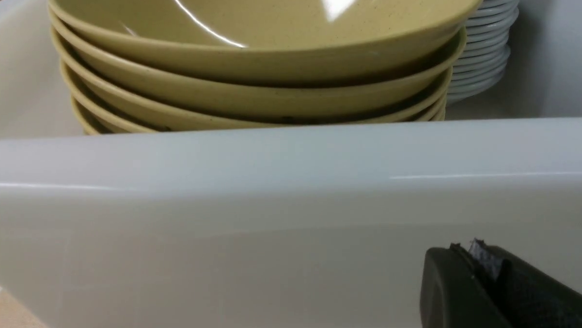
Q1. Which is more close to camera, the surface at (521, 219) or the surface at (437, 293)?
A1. The surface at (437, 293).

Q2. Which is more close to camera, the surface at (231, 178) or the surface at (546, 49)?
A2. The surface at (231, 178).

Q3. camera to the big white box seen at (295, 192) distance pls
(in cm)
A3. 12.7 centimetres.

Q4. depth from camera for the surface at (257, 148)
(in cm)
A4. 13.3 centimetres.

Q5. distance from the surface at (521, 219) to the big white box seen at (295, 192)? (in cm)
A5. 7.3 centimetres.

